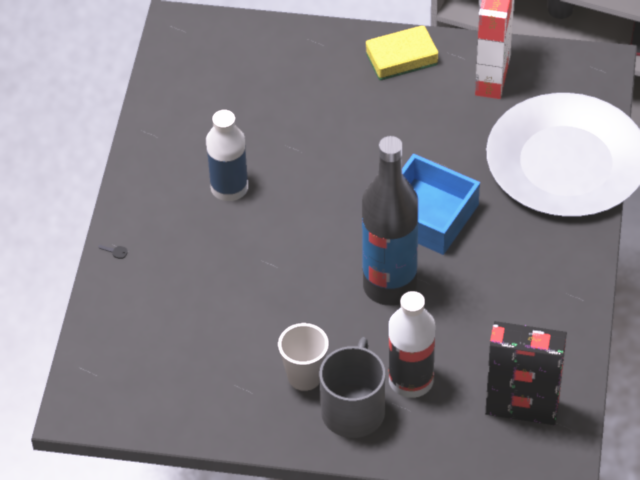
sensor-to-spot at pixel [627, 226] distance (m): 4.07
d(the bottle @ [389, 229], the box @ [493, 47]) (m): 0.42
distance camera to the spot at pixel [231, 126] (m): 3.14
sensor-to-bottle @ [389, 229] distance (m): 2.99
depth to the mug @ [352, 391] (m): 3.03
depth of the box @ [493, 47] (m): 3.27
